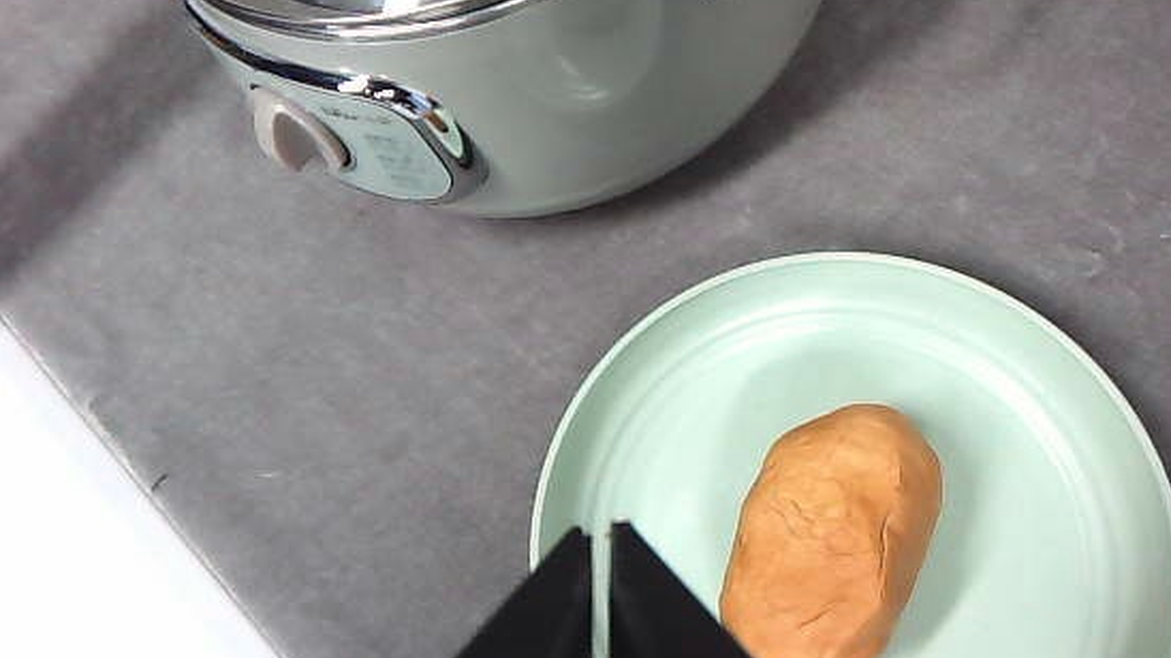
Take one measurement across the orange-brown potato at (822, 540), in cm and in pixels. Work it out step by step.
Real size ≈ 5.4 cm
Edge pixels: (744, 503), (916, 585)
Apparent size = √((916 - 744)² + (585 - 503)²) = 191 px
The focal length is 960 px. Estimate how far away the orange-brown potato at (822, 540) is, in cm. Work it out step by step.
Distance from the camera = focal length · real size / apparent size = 960 · 5.4 / 191 = 27.1 cm
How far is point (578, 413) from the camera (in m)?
0.342
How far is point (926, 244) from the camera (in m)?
0.359
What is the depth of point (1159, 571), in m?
0.285
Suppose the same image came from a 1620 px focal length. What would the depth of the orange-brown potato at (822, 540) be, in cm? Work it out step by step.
Distance from the camera = focal length · real size / apparent size = 1620 · 5.4 / 191 = 45.8 cm
